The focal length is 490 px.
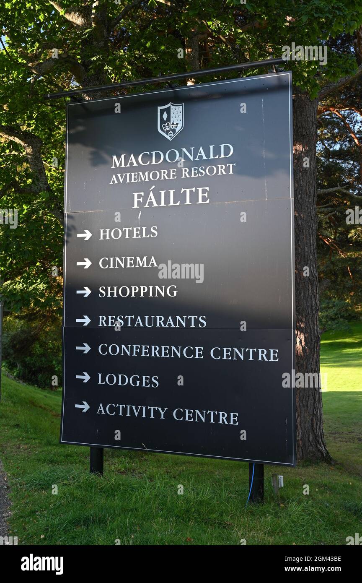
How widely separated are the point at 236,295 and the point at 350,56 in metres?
4.79

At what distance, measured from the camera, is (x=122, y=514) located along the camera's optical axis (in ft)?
15.8

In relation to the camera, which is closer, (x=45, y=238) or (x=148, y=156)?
(x=148, y=156)

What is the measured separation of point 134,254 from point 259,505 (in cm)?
315

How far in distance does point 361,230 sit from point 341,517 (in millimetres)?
11132

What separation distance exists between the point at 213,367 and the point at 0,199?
7158 millimetres

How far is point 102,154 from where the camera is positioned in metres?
6.24

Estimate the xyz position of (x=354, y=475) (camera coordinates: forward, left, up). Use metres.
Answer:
(8.02, -2.81, -2.98)

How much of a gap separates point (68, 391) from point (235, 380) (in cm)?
216

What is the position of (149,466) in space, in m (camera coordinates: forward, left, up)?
(7.11, 0.45, -2.51)

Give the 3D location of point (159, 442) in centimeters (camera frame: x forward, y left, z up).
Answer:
(571, 25, -174)

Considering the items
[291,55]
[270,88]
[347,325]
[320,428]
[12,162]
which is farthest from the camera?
[347,325]

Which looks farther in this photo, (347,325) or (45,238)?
(347,325)

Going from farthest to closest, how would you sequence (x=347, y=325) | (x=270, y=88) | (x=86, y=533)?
(x=347, y=325) → (x=270, y=88) → (x=86, y=533)

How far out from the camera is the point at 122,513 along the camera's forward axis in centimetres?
486

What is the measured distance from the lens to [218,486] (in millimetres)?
5883

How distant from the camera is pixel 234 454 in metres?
5.36

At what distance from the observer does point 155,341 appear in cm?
581

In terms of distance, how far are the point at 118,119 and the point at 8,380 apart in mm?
13605

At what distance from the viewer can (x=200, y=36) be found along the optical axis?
407 inches

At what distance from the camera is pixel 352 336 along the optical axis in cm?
5650

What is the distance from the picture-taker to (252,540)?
4.47 m

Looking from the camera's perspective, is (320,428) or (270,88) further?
(320,428)
